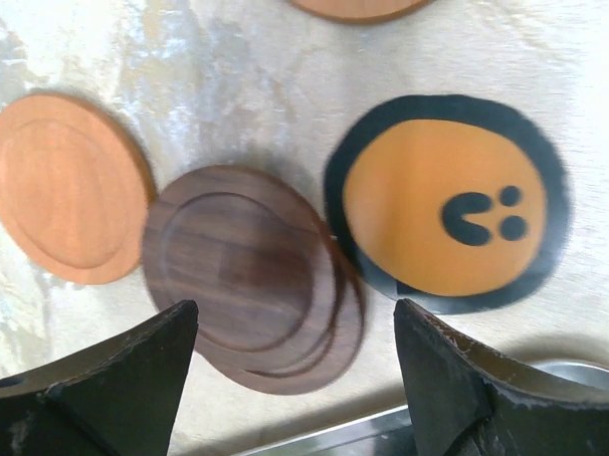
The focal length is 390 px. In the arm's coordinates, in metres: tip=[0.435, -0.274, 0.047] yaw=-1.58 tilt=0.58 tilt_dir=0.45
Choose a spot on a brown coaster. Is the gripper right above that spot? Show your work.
Brown coaster: pixel (236, 245)
Where the gripper would land: (304, 297)
Error right in the image ≈ -0.029 m
Error up in the image ≈ 0.019 m
Image right, in the arm's axes = (cos(yaw), sin(yaw)) = (cos(-1.58), sin(-1.58)) = (-0.009, -1.000)
Image up, in the arm's axes = (-sin(yaw), cos(yaw)) = (1.000, -0.009)
Move = error right · image right + error up · image up = -0.029 · (-0.009, -1.000) + 0.019 · (1.000, -0.009) = (0.019, 0.029) m
Target = tip + move = (0.435, -0.274) + (0.019, 0.029) = (0.454, -0.245) m
Distance to move = √(0.019² + 0.029²) = 0.035 m
Lined up (within 0.02 m)? 0.035 ≥ 0.02, so no
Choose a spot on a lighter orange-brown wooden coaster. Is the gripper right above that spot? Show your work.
Lighter orange-brown wooden coaster: pixel (71, 185)
Where the gripper would land: (304, 297)
Error right in the image ≈ -0.112 m
Error up in the image ≈ 0.040 m
Image right, in the arm's axes = (cos(yaw), sin(yaw)) = (cos(-1.58), sin(-1.58)) = (-0.009, -1.000)
Image up, in the arm's axes = (-sin(yaw), cos(yaw)) = (1.000, -0.009)
Move = error right · image right + error up · image up = -0.112 · (-0.009, -1.000) + 0.040 · (1.000, -0.009) = (0.041, 0.112) m
Target = tip + move = (0.435, -0.274) + (0.041, 0.112) = (0.476, -0.162) m
Distance to move = √(0.041² + 0.112²) = 0.119 m
Lined up (within 0.02 m)? 0.119 ≥ 0.02, so no
